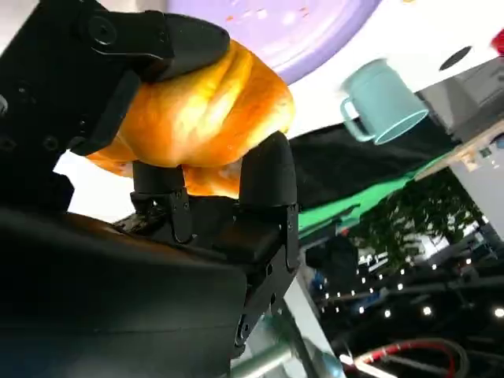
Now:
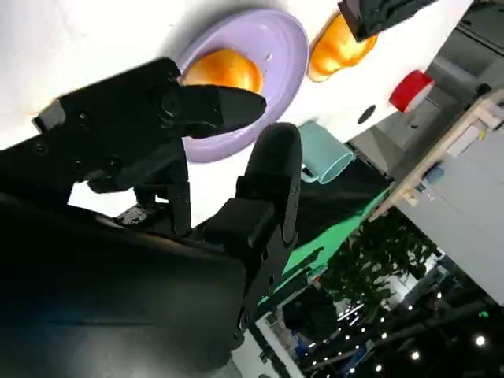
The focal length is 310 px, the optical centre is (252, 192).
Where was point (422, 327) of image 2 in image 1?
[442, 287]
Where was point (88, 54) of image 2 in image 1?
out of view
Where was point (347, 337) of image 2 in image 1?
[363, 280]
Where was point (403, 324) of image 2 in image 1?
[422, 281]
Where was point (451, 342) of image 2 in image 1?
[467, 307]
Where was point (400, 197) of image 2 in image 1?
[458, 158]
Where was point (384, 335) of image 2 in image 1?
[400, 287]
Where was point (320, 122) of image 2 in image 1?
[391, 63]
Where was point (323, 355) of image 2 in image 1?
[336, 291]
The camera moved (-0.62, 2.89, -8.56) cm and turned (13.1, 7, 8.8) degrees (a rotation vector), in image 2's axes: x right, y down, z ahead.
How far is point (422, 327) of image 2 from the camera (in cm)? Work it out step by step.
In image 1: (442, 287)
Lens distortion: small
With the camera's turn undone = (442, 287) rotated by (-13.1, -7, -8.8) degrees = (425, 332)
Disparity in y = 332 - 327 = 5 px, too small to triangulate
Estimated depth ~ 450.7 cm
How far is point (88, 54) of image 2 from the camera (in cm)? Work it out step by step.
In image 1: out of view, so can't triangulate
Estimated depth ~ 22.3 cm
